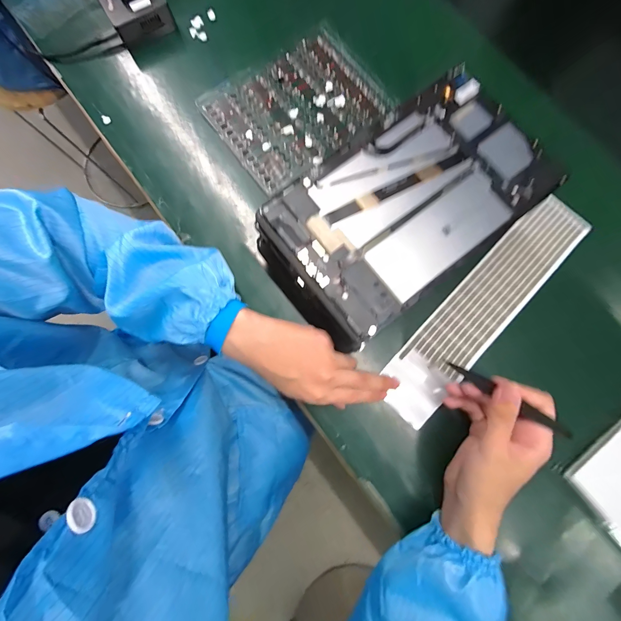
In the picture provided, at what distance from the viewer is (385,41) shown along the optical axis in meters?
0.564

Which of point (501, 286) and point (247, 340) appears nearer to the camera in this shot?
point (247, 340)

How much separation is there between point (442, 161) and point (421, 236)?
0.249 feet

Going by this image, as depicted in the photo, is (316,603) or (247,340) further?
(316,603)

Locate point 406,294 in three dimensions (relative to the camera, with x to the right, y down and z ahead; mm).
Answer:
(80, -14, 244)

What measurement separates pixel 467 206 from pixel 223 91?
1.138 feet

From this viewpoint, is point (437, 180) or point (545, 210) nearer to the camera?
point (437, 180)

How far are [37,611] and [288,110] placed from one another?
485 mm

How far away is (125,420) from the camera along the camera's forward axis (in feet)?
0.719

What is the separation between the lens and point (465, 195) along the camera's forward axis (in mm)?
261

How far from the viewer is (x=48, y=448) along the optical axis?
172 millimetres

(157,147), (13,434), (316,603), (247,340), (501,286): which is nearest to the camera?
(13,434)

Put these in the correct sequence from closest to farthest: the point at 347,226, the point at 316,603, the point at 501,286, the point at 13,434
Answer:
1. the point at 13,434
2. the point at 347,226
3. the point at 501,286
4. the point at 316,603

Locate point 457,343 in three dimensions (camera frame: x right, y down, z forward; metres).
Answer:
(0.169, 0.038, 0.336)

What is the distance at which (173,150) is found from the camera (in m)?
0.382

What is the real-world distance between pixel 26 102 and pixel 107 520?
3.520 ft

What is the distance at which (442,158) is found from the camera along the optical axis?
26.8cm

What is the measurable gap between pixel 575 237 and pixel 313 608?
1.188 meters

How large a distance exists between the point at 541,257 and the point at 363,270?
25.3 cm

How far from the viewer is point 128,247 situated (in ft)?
0.893

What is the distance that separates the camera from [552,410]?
0.827 feet

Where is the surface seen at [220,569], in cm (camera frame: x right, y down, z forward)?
(-6.8, 19.5, 22.1)

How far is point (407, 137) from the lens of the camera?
272 millimetres
